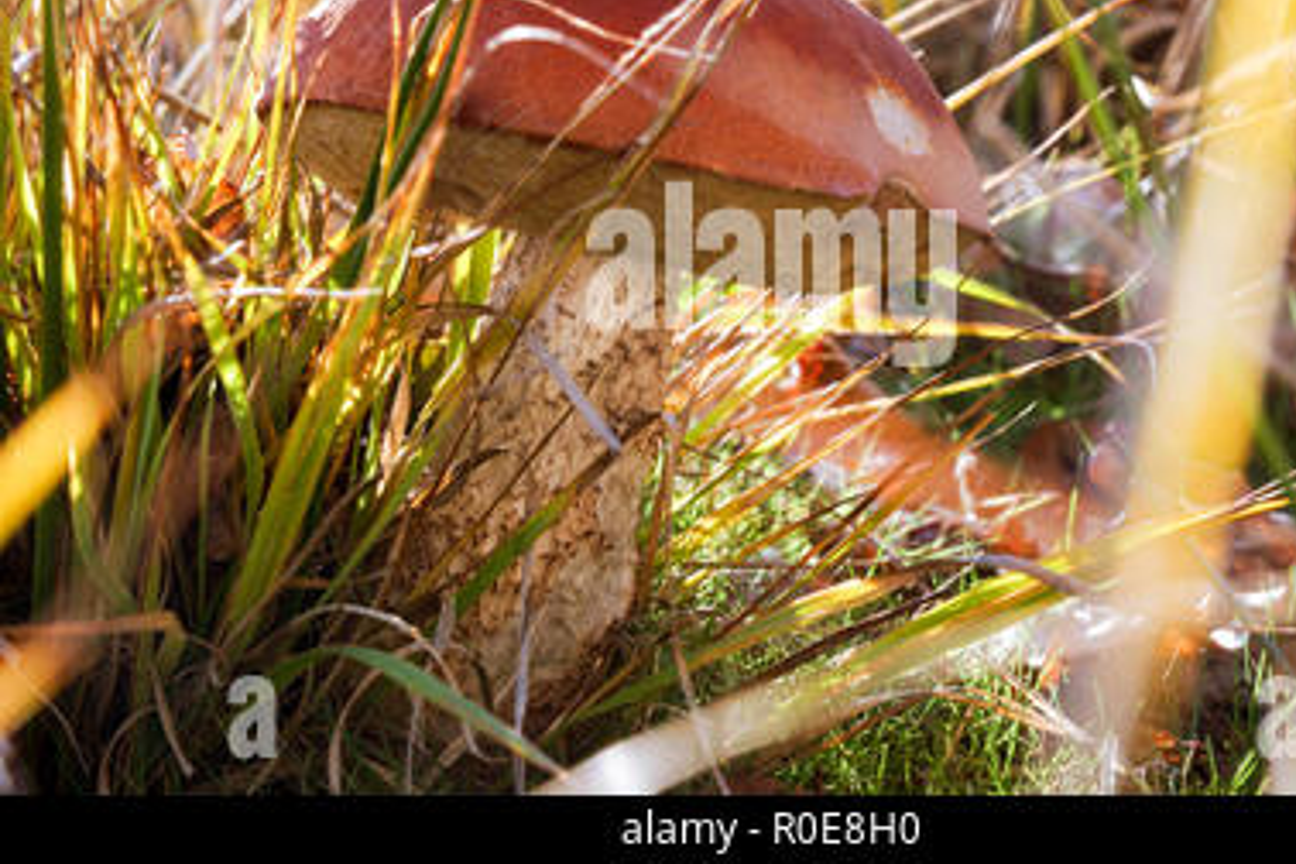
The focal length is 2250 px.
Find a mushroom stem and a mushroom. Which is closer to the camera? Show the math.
Mushroom stem: at (536, 468), depth ≈ 38.3 cm
Mushroom: at (564, 149), depth ≈ 33.4 cm
Depths: 33.4 < 38.3
Closer: mushroom
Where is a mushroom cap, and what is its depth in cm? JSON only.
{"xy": [588, 25], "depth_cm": 32.0}
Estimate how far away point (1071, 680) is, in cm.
44.7
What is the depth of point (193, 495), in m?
0.365
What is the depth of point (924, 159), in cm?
36.0
